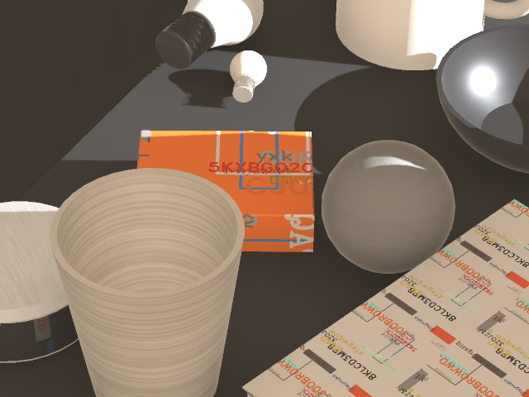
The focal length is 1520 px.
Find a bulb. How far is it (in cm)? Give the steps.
Position in the image: (246, 74)
Edges: (231, 76), (264, 76)
Size in pixels = 264 - 231 = 33 px
Physical size ~ 2.0 cm
Distance from the camera = focal length * physical size / size in pixels = 1520 * 2.0 / 33 = 92.1 cm
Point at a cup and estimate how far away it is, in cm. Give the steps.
Position in the image: (150, 254)
Edges: (62, 282), (235, 282)
Size in pixels = 235 - 62 = 173 px
Physical size ~ 7.4 cm
Distance from the camera = focal length * physical size / size in pixels = 1520 * 7.4 / 173 = 65.0 cm
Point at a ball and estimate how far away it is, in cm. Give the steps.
Position in the image: (388, 206)
Edges: (332, 243), (443, 169)
Size in pixels = sqrt((443 - 332)**2 + (243 - 169)**2) = 133 px
Physical size ~ 6.5 cm
Distance from the camera = focal length * physical size / size in pixels = 1520 * 6.5 / 133 = 74.3 cm
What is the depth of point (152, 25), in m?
1.611
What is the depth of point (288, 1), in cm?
96.2
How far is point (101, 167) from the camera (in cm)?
83.5
